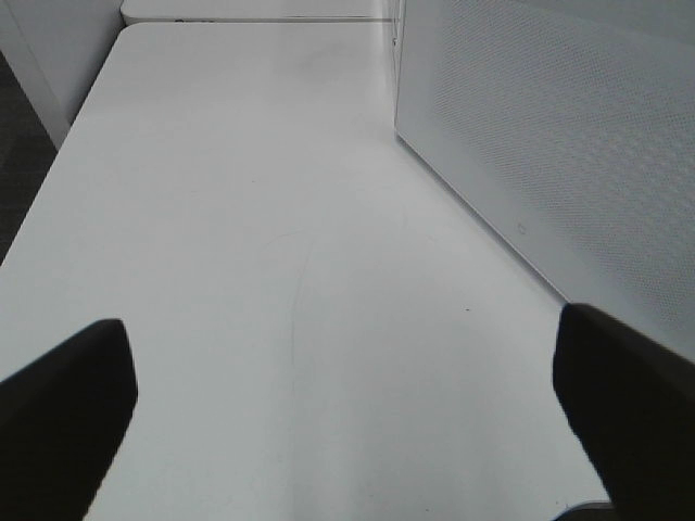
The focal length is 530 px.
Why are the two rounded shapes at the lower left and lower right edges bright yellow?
Those two shapes are not bright yellow; they are black.
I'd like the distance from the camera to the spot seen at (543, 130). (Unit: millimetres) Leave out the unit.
371
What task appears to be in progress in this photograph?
Unclear; no object is being handled.
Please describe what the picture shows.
The picture shows a largely bare, pale surface with a grey, finely textured panel at the upper right and two dark, rounded shapes at the lower left and lower right edges.
